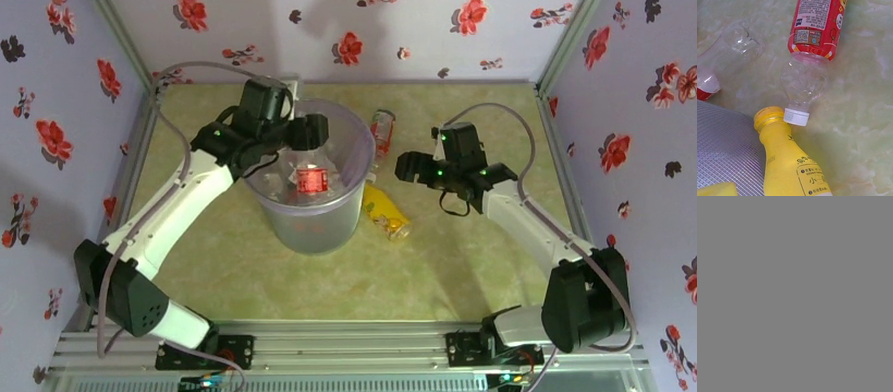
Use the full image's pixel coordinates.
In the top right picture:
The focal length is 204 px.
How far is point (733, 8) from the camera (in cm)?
39.2
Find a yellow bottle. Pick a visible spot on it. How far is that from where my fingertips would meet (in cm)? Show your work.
Where the fingertips would meet: at (824, 189), depth ≈ 9.3 cm
Yellow bottle: at (799, 188), depth ≈ 19.1 cm
Forward = object depth - fingertip depth = 19.1 - 9.3 = 9.8 cm
Right of the fingertips ≈ -2.2 cm
Down from the fingertips ≈ 3.8 cm
Straight-line distance = √(forward² + right² + down²) = √(9.8² + (-2.2)² + 3.8²) = 10.7 cm
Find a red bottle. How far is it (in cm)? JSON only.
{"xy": [817, 15], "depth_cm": 23.1}
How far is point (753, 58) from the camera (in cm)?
32.2
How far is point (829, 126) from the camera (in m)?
0.26
